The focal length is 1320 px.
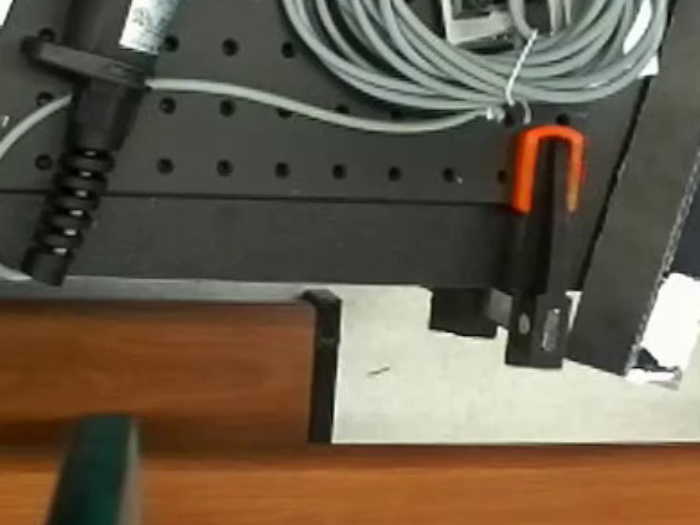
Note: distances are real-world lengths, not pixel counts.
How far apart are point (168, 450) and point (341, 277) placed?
12.0 cm

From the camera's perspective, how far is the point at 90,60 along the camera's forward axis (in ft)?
1.69

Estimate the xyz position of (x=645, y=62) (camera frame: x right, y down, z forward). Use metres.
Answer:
(0.127, -0.086, 0.581)

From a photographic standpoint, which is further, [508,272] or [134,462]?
[508,272]

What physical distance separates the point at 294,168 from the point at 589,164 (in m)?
0.14

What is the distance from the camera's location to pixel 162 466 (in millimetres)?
605

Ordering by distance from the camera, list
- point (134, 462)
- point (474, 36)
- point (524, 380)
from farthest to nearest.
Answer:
point (524, 380), point (474, 36), point (134, 462)

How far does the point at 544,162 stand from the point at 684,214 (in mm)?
69

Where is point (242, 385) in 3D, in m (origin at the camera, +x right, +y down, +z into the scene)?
(-0.093, 0.106, 1.124)

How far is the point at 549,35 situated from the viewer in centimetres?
57.0

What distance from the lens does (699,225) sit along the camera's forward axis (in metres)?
0.61

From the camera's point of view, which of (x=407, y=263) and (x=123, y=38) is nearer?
(x=123, y=38)

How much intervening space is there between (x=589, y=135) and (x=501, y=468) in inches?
6.61

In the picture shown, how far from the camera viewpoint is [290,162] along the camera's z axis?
0.57m

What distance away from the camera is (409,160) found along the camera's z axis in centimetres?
58.2

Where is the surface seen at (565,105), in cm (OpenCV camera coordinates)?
(9.5, -7.0, 59.7)

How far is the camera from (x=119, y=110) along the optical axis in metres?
0.53

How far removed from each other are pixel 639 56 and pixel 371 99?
116 mm

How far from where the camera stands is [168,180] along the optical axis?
55.8cm

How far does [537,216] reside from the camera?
59.4cm

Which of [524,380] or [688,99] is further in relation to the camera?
[524,380]

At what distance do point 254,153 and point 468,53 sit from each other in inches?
3.90

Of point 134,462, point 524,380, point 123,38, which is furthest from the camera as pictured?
point 524,380
